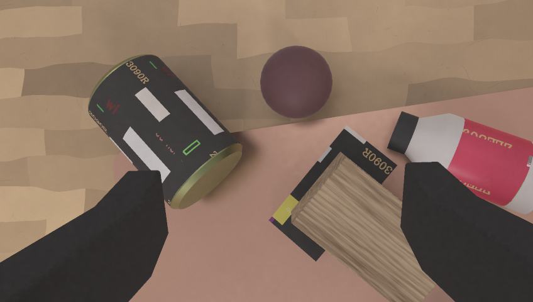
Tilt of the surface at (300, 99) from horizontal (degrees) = 38
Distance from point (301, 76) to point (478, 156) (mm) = 134
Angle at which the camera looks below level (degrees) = 78
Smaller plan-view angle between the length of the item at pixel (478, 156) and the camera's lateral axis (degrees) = 22
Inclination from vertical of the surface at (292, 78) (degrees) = 83
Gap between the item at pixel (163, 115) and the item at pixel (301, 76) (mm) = 37
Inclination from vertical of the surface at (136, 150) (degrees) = 59
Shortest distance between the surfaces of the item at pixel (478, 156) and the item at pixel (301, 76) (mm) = 55
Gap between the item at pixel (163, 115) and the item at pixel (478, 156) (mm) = 113
